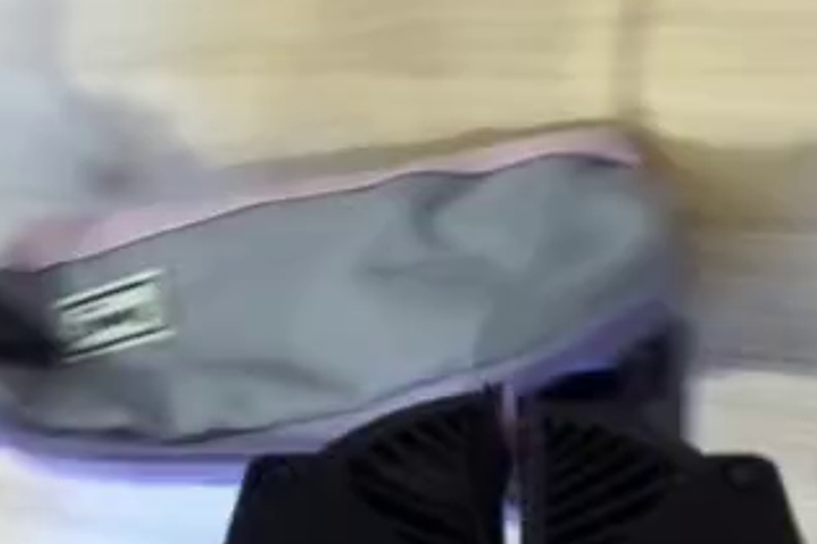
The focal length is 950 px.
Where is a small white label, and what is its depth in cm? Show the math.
Position in the image: (115, 317)
Edge pixels: (61, 329), (164, 303)
Span in pixels = √((164 − 61)² + (329 − 303)²) = 106 px
True span ≈ 3.3 cm
Depth = focal length × true span ÷ span in pixels = 950 × 3.3 ÷ 106 = 29.6 cm
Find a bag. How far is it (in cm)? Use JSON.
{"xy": [271, 314], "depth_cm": 26.6}
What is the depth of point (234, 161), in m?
0.334
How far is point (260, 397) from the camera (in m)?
0.255
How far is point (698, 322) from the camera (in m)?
0.304
